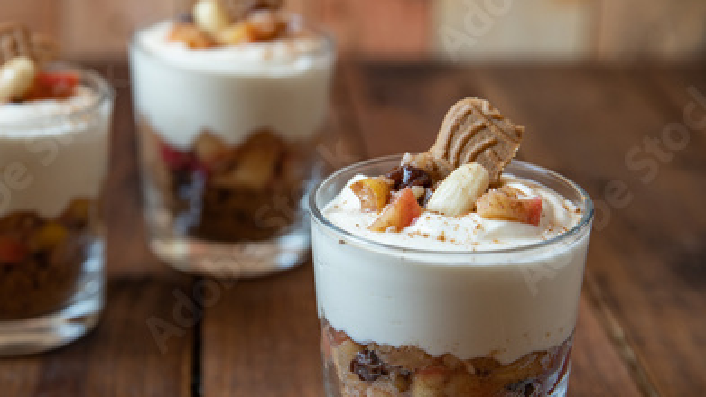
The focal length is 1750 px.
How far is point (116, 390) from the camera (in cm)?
58.9
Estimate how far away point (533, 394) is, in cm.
49.7
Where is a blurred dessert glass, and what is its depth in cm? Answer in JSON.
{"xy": [2, 193], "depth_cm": 58.9}
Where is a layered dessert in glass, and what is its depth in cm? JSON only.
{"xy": [450, 322], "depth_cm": 48.0}
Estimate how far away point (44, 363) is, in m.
0.61
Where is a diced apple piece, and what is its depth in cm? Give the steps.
Position in the image: (510, 206)
Opposite edges: (477, 201), (542, 212)
Size in pixels = √((542 - 477)² + (212 - 201)²) = 66 px
Physical size ≈ 1.8 cm
Depth = focal length × physical size / size in pixels = 1750 × 1.8 / 66 = 47.7 cm
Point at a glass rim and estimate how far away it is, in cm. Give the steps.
Position in the image: (436, 251)
Opposite edges: (309, 208), (591, 215)
Size in pixels = √((591 - 309)² + (215 - 208)²) = 282 px
Physical size ≈ 8.0 cm
Depth = focal length × physical size / size in pixels = 1750 × 8.0 / 282 = 49.6 cm
